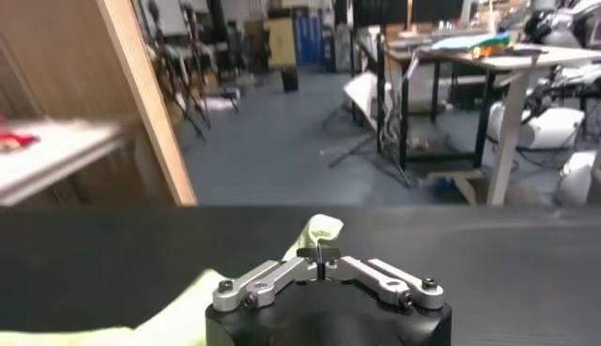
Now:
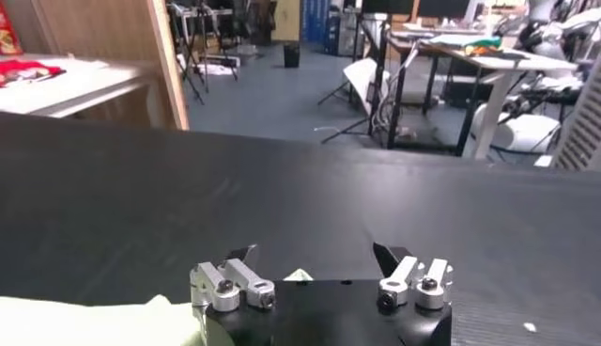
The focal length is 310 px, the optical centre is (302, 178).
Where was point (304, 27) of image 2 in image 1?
[300, 50]
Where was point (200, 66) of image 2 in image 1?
[200, 102]
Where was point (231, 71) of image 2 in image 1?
[231, 104]
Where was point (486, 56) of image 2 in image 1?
[497, 56]
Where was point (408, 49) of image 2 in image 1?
[408, 59]
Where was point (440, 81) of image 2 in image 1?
[445, 85]
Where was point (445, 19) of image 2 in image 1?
[441, 22]
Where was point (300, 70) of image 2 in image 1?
[300, 92]
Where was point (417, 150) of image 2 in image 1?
[432, 162]
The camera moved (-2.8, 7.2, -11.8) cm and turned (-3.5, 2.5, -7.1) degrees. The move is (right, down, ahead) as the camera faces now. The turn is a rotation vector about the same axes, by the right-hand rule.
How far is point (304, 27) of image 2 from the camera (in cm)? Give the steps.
Match in image 1: (300, 50)
Lens distortion: small
With the camera's turn undone = (300, 50) rotated by (3.5, -2.5, 7.1) degrees = (304, 27)
Parallax in x = 304 − 304 = 0 px, too small to triangulate
Depth by eye ≈ 688.8 cm
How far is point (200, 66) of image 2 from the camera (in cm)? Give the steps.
Match in image 1: (200, 102)
Lens distortion: small
With the camera's turn undone = (200, 102) rotated by (3.5, -2.5, 7.1) degrees = (195, 67)
Parallax in x = 195 − 200 = -5 px, too small to triangulate
Depth by eye ≈ 450.8 cm
